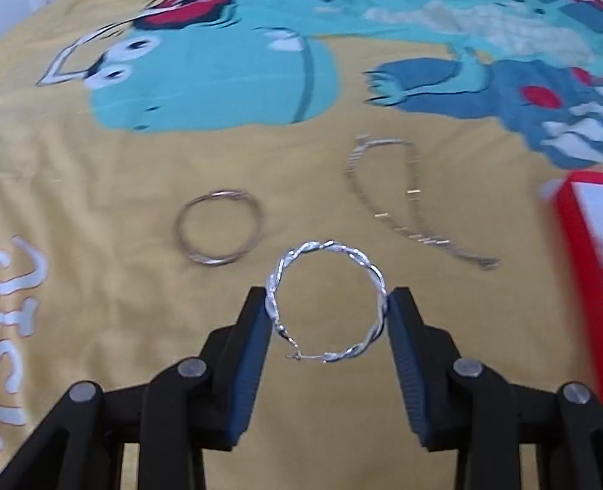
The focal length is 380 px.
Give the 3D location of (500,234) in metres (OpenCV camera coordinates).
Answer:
(0.163, -0.005, 0.279)

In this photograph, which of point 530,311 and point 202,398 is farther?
point 530,311

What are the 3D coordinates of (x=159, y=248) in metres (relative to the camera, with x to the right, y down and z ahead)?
(-0.113, 0.005, 0.286)

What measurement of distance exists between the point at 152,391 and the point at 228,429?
1.9 cm

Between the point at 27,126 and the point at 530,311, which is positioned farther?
the point at 27,126

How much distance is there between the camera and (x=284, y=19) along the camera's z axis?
0.505 meters

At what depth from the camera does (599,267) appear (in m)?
0.220

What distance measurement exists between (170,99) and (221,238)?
207 mm

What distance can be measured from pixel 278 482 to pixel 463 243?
0.717 ft

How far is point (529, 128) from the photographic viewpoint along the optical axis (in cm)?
34.7

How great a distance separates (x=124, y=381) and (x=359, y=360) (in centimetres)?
15.8

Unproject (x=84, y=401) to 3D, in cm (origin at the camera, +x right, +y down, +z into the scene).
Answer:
(-4.9, 3.6, 6.9)

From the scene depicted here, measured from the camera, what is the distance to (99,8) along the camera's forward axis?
640 mm

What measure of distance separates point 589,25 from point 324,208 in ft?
2.358

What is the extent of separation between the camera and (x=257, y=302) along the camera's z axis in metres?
0.115

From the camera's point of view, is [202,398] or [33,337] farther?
[33,337]

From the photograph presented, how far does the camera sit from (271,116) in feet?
1.200

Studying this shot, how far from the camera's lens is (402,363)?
0.314 feet

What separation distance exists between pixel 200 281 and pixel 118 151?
180mm

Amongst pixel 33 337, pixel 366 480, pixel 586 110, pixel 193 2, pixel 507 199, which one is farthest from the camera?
pixel 193 2

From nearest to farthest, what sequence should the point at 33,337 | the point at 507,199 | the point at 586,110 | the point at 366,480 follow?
1. the point at 366,480
2. the point at 33,337
3. the point at 507,199
4. the point at 586,110

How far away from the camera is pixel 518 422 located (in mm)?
60

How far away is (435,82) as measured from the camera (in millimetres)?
398
